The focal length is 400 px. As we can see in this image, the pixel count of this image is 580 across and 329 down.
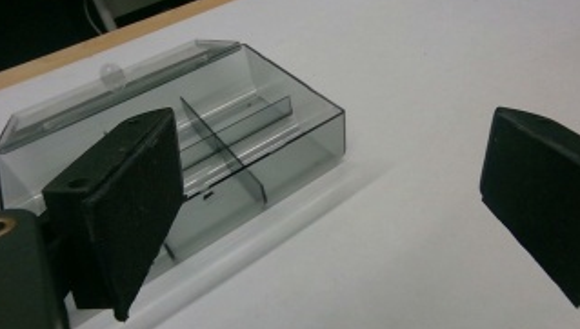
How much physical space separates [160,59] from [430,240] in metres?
0.318

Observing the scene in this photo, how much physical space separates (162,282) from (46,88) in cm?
29.3

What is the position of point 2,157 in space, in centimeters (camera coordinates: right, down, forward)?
(-18.2, -0.5, 25.4)

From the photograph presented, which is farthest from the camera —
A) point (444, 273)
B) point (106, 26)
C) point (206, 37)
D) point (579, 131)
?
point (106, 26)

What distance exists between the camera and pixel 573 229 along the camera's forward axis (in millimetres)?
74

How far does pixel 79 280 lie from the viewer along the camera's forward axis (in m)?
0.073

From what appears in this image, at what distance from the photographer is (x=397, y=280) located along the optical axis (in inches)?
7.83

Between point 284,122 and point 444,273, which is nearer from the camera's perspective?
point 444,273

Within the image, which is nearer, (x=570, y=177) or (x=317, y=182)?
(x=570, y=177)

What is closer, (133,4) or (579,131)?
(579,131)

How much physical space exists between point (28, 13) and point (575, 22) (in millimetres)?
1933

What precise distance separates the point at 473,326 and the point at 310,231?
94mm

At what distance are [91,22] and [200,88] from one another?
68.59 inches

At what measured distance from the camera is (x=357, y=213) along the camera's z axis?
0.764 ft

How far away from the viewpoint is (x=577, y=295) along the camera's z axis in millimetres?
74

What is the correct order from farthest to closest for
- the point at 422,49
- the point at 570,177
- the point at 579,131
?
the point at 422,49 → the point at 579,131 → the point at 570,177

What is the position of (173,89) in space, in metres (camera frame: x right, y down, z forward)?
(-0.087, -0.056, 0.297)

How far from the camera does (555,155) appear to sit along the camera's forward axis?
0.077m

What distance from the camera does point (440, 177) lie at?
243 millimetres

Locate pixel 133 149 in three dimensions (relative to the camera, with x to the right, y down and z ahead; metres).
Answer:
(-0.032, -0.003, 0.082)

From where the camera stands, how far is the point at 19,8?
161.6 cm

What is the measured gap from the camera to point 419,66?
33.4cm

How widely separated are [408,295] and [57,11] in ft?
6.457
